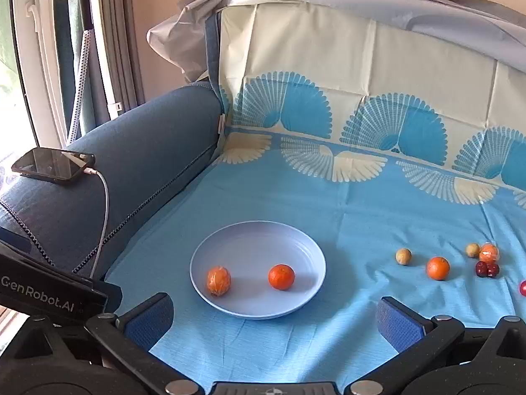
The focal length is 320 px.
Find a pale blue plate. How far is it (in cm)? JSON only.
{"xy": [299, 238], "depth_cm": 50.0}
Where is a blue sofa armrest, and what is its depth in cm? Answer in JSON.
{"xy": [144, 160], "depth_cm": 53.7}
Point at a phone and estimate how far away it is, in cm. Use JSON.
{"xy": [53, 164], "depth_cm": 40.3}
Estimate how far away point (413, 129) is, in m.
0.687
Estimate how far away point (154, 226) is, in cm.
52.7
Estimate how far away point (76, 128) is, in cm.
74.8
